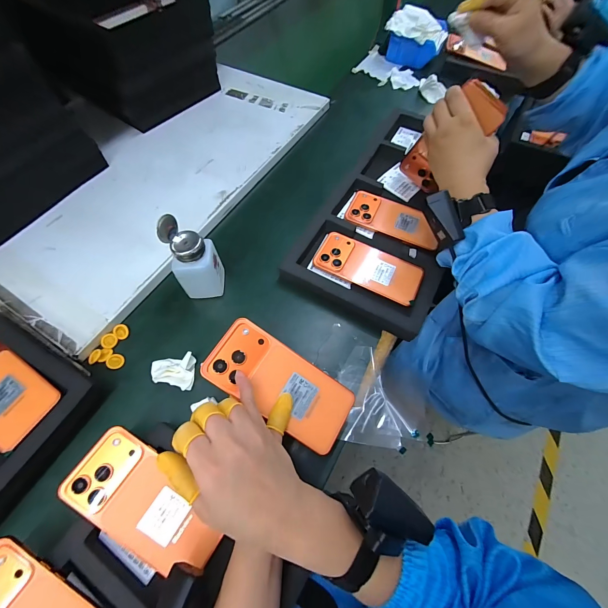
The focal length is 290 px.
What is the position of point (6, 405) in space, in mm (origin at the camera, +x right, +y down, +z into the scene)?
(-354, 121, 345)

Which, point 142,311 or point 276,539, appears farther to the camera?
point 142,311

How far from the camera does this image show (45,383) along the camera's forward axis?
0.350 m

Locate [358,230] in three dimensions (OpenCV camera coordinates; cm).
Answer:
(9.3, -12.6, 49.5)

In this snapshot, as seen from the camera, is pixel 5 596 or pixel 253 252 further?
pixel 253 252

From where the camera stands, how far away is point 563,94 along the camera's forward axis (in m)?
0.448

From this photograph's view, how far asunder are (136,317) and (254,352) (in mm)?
217

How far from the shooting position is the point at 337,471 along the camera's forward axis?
0.969 m

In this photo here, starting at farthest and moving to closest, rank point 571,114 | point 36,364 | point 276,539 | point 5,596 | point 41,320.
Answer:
point 571,114 > point 41,320 > point 36,364 > point 5,596 > point 276,539

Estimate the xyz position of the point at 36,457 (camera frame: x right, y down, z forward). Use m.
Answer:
(-0.294, 0.169, 0.319)

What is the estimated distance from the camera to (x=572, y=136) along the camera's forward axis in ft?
1.547

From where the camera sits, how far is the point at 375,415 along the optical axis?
37.2 centimetres

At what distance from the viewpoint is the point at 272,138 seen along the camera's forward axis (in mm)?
584

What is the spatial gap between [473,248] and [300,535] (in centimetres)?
35.3

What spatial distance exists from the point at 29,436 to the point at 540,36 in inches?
32.89

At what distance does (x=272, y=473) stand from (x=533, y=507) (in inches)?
42.54

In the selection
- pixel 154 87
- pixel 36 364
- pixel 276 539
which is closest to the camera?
pixel 276 539

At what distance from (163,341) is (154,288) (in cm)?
8.2

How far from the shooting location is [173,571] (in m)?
0.255

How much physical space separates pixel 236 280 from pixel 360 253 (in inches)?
8.00

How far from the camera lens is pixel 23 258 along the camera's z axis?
453 mm

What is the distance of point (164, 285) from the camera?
1.421 feet

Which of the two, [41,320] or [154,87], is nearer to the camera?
[41,320]
